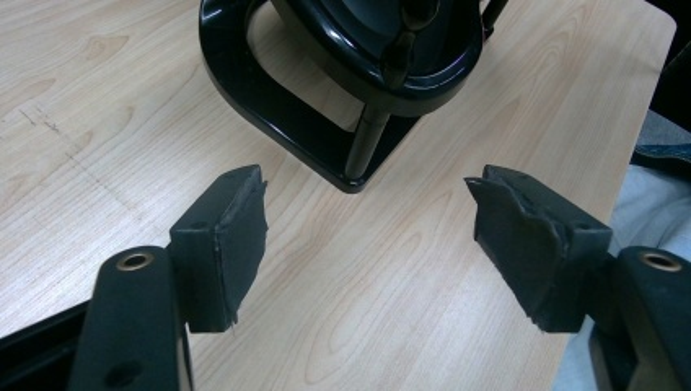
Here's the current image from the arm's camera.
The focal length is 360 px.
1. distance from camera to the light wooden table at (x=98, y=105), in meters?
0.261 m.
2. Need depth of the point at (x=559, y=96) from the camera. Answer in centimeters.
36.6 cm.
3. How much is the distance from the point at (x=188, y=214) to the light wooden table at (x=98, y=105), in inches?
9.7 in.
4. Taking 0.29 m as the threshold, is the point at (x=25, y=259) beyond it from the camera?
No.
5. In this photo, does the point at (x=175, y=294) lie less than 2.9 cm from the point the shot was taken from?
No.
